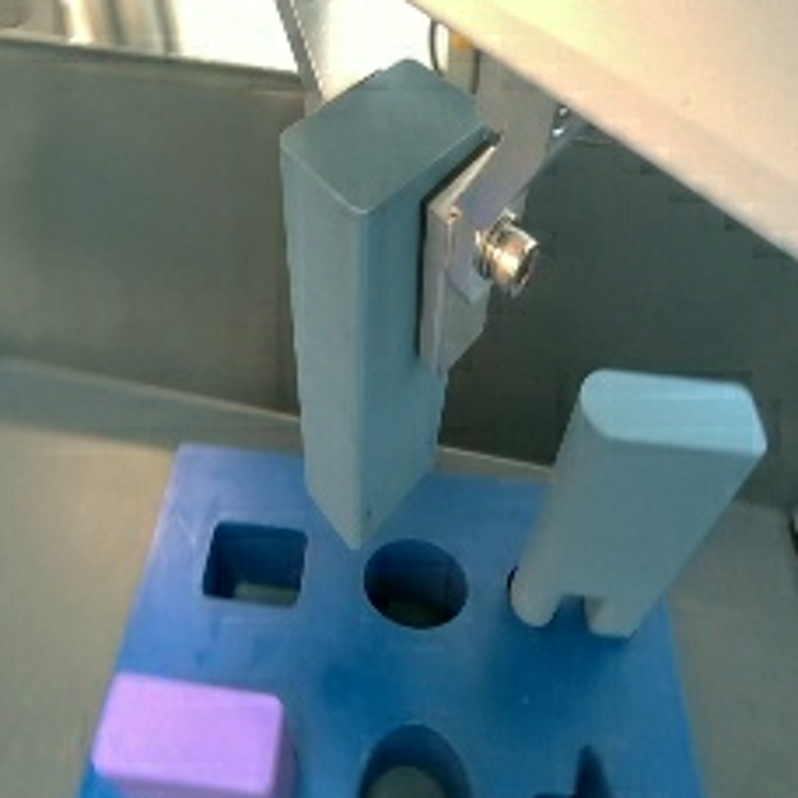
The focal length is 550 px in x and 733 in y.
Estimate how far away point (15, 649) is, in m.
0.269
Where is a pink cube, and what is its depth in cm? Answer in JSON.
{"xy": [180, 750], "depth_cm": 15.8}
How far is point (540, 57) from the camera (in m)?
0.073
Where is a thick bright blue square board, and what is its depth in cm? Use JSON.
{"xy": [516, 705], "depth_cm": 21.5}
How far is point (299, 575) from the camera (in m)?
0.271
